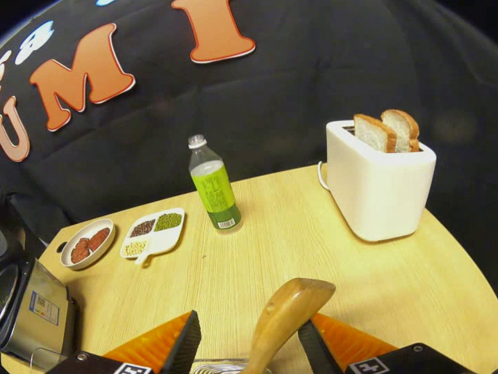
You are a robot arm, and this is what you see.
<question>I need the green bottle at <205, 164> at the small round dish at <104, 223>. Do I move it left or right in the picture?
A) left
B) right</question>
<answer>A</answer>
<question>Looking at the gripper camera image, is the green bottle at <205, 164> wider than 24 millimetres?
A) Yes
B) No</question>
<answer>A</answer>
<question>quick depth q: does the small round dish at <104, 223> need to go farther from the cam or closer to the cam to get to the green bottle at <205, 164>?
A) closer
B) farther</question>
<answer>A</answer>
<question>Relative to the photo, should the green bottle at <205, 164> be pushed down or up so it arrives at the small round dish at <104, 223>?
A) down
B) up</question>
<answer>A</answer>
